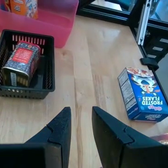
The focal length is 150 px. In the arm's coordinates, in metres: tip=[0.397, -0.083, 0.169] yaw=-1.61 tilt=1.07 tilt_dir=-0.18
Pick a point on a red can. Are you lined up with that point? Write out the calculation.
Red can: at (22, 61)
Where the gripper would land, going straight down: (47, 166)
Offset right in the image ≈ -0.067 m
Offset up in the image ≈ 0.144 m
Image right, in the arm's axes = (cos(yaw), sin(yaw)) = (cos(-1.61), sin(-1.61)) = (-0.039, -0.999)
Image up, in the arm's axes = (-sin(yaw), cos(yaw)) = (0.999, -0.039)
Move = offset right × image right + offset up × image up = -0.067 × (-0.039, -0.999) + 0.144 × (0.999, -0.039) = (0.146, 0.061) m
New position = tip + move = (0.397, -0.083) + (0.146, 0.061) = (0.543, -0.022) m
Distance to move = √(0.146² + 0.061²) = 0.158 m
Lined up (within 0.02 m)? 0.158 ≥ 0.02, so no
